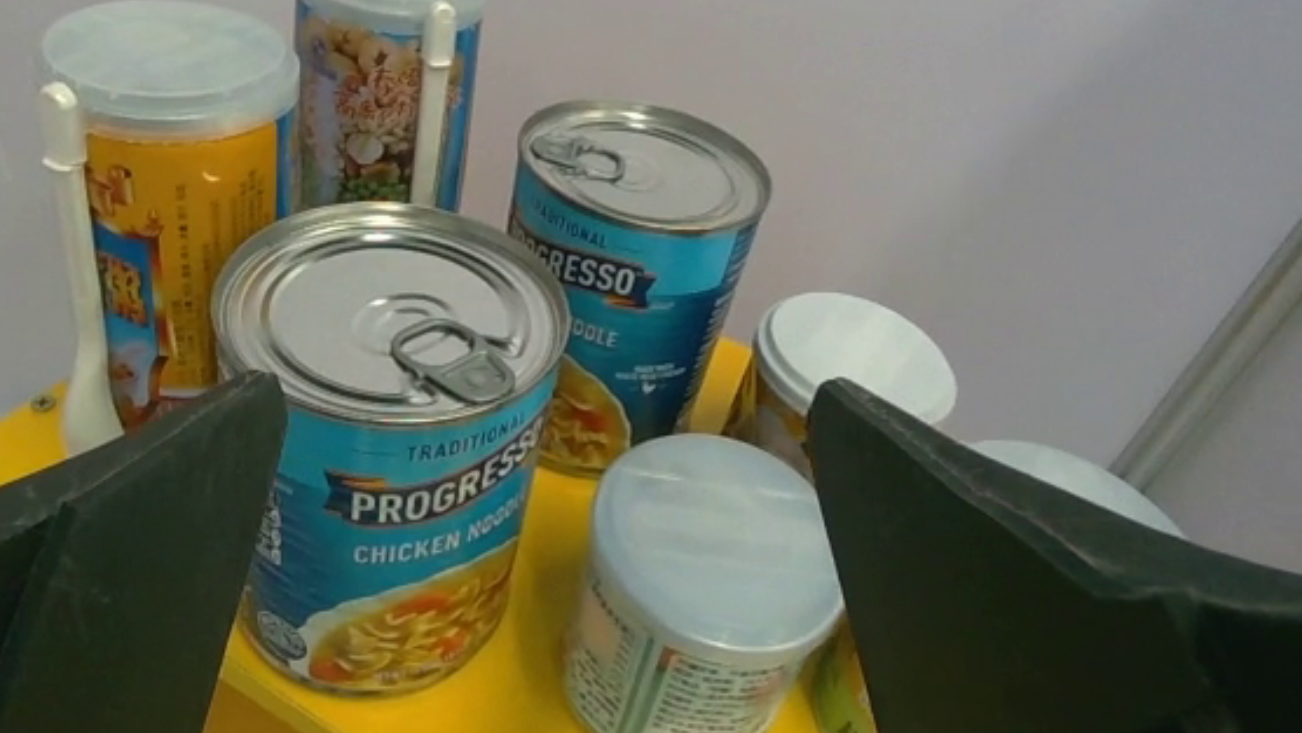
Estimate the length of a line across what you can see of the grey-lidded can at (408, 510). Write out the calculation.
Physical size ≈ 13.4 cm
Endpoints: (381, 204), (424, 685)
Size in the image = √((424 - 381)² + (685 - 204)²) = 483 px
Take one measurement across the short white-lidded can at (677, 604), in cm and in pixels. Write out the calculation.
Physical size ≈ 6.0 cm
Endpoints: (584, 585), (827, 636)
Size in the image = √((827 - 584)² + (636 - 585)²) = 248 px
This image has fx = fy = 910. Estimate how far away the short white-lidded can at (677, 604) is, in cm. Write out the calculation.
Distance = focal length · physical size / size in the image = 910 · 6.0 / 248 = 22.0 cm
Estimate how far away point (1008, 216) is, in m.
0.68
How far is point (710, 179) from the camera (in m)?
0.30
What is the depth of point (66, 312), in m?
0.68
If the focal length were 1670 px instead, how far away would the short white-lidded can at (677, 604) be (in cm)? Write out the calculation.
Distance = focal length · physical size / size in the image = 1670 · 6.0 / 248 = 40.4 cm
